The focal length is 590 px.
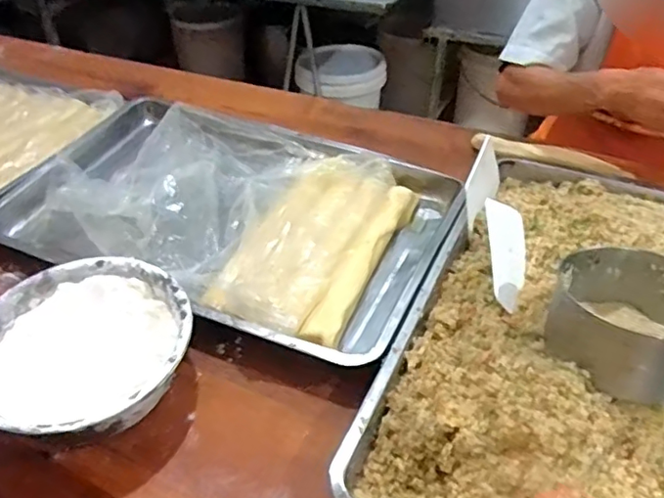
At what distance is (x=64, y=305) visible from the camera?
638 millimetres

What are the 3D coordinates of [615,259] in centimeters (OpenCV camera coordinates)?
(27.8, 1.1, 60.4)

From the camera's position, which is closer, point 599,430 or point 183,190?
point 599,430

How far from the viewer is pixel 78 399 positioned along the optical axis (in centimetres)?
52.7

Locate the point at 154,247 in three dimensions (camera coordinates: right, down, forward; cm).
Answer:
(-23.7, -0.3, 76.2)

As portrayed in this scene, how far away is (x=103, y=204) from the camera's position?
2.708ft

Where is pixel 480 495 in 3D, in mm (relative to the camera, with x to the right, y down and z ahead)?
(124, 208, 505)

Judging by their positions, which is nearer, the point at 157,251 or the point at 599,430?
the point at 599,430

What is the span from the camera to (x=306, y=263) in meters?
0.70

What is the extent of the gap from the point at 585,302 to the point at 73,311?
55.1 centimetres

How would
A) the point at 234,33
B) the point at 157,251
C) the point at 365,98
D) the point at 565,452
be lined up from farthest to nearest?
the point at 234,33 → the point at 365,98 → the point at 157,251 → the point at 565,452

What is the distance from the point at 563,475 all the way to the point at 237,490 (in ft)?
0.93

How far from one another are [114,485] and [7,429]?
0.11 m

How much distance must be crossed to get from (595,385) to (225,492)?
0.35 meters

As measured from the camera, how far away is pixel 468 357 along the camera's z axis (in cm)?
58.3

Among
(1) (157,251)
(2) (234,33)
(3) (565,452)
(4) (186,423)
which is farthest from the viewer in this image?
(2) (234,33)

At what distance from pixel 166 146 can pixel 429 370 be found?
580 mm

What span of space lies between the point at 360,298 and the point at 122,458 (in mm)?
320

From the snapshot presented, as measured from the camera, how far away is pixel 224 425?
0.59 m

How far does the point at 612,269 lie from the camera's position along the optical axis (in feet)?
2.00

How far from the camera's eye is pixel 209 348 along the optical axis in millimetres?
658

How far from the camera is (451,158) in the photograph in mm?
1004
